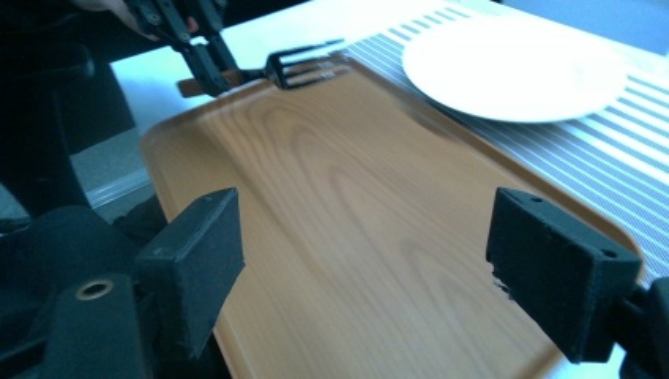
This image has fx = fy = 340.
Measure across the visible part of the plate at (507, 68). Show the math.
Actual size ≈ 21.2 cm
Opposite edges: (404, 69), (625, 69)
Size in pixels = 625 - 404 = 221 px
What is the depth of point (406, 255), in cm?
24.9
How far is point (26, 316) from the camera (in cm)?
23.6
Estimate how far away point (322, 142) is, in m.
0.34
